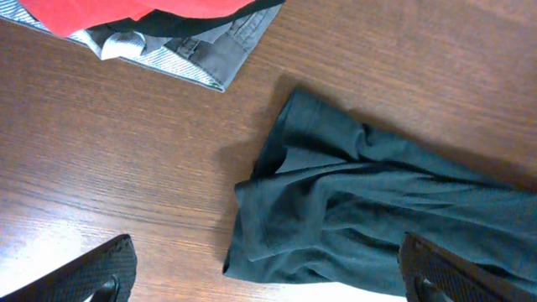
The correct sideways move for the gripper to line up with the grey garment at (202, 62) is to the left.
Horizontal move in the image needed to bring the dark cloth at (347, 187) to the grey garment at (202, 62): left.
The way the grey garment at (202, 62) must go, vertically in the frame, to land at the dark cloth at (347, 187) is down.
